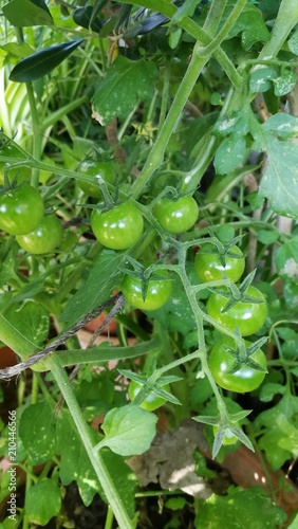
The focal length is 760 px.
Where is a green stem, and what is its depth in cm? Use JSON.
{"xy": [170, 122], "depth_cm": 33.7}
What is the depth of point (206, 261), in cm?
35.2
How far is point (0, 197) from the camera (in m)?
0.34
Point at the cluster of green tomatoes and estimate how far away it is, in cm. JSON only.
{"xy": [207, 270], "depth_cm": 35.1}
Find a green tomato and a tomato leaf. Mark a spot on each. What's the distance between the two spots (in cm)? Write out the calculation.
Green tomato: at (240, 312), depth ≈ 32.6 cm
Tomato leaf: at (94, 287), depth ≈ 33.9 cm
Gap in the image plane ≈ 6.4 cm
Depth gap = 33.9 − 32.6 = 1.3 cm
Distance = √(gap in the image plane² + depth gap²) = √(6.4² + 1.3²) = 6.5 cm
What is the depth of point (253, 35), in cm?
34.6
